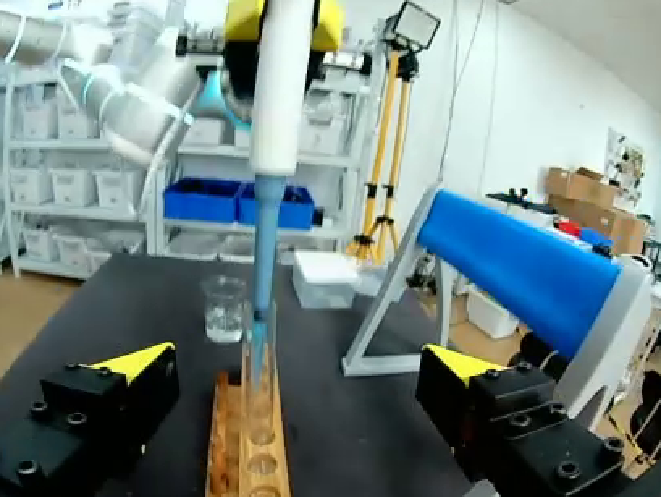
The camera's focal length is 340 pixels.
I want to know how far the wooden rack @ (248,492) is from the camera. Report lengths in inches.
7.4

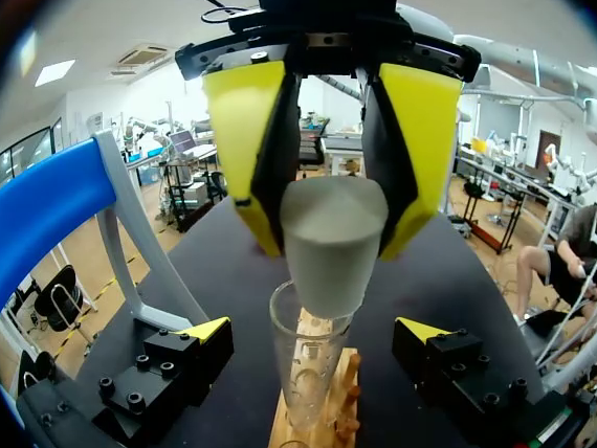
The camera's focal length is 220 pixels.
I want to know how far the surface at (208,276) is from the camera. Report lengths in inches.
14.4

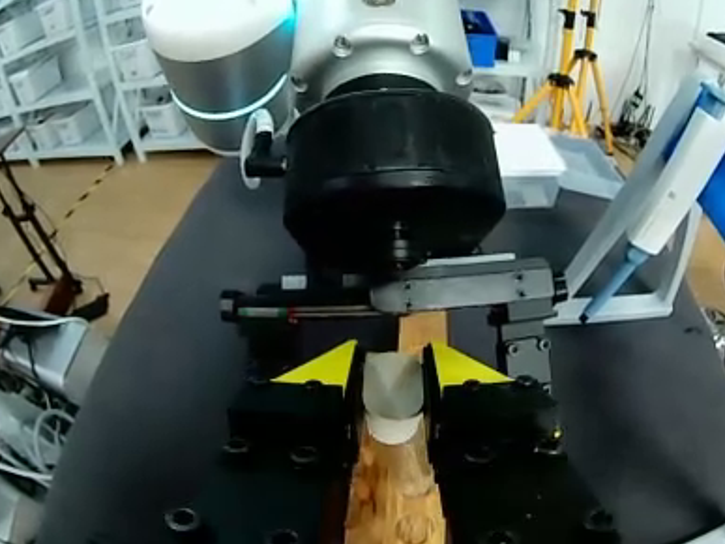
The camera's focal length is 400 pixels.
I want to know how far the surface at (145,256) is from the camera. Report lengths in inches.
63.6

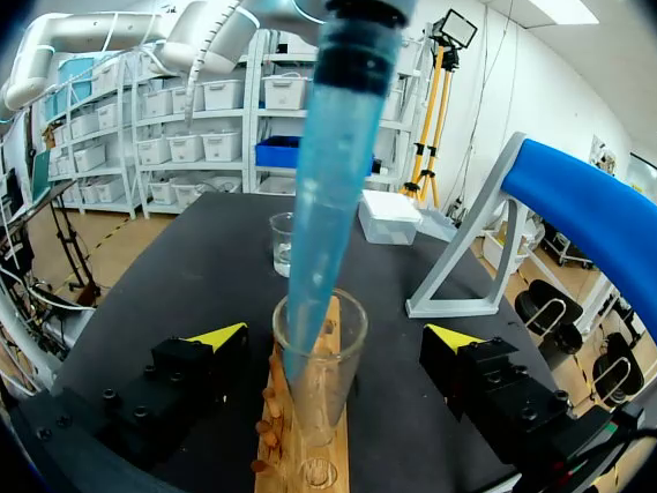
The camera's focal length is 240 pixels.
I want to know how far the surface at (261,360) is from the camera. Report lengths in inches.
9.7

